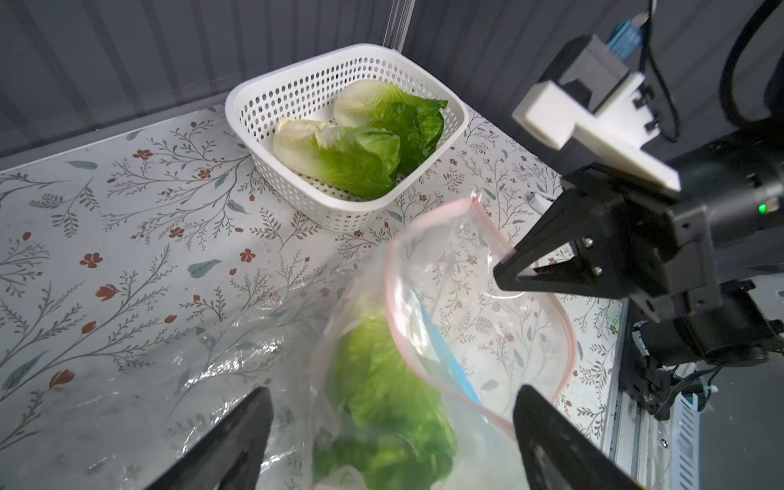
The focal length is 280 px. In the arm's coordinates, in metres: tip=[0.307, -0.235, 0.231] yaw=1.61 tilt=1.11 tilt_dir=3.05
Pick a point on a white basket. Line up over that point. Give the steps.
White basket: pixel (295, 92)
Going straight down, the gripper lands at: (334, 434)
Error right in the picture ≈ -0.113 m
Error up in the picture ≈ 0.405 m
Picture right, in the arm's axes = (cos(yaw), sin(yaw)) = (cos(1.61), sin(1.61)) = (-0.039, 0.999)
Picture up, in the arm's axes = (-sin(yaw), cos(yaw)) = (-0.999, -0.039)
Move = error right × picture right + error up × picture up = -0.113 × (-0.039, 0.999) + 0.405 × (-0.999, -0.039) = (-0.400, -0.129) m
Target = tip + move = (0.307, -0.235) + (-0.400, -0.129) = (-0.093, -0.364) m
Distance to move = √((-0.400)² + (-0.129)²) = 0.420 m
Lined up before the move (within 0.02 m)? 0.420 ≥ 0.02, so no
